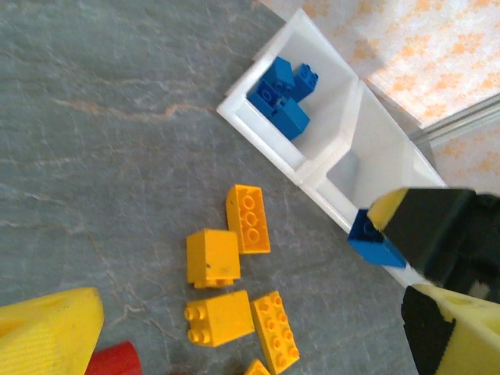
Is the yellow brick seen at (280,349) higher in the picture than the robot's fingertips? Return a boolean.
False.

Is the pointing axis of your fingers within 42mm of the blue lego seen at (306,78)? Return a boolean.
False

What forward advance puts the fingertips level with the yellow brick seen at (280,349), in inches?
Something like 4.4in.

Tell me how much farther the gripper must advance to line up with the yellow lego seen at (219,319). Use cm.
9.0cm in the pointing direction.

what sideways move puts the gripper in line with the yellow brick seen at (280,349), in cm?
Estimate: 2.7cm right.

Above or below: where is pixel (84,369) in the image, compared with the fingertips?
Pixel (84,369) appears below the fingertips in the image.

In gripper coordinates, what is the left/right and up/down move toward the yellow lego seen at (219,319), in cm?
Go 2.2cm left and 11.3cm down.

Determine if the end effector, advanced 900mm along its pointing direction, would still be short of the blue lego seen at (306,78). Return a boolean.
False

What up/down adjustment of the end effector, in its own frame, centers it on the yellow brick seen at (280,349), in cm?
You'd move 17.4cm down.

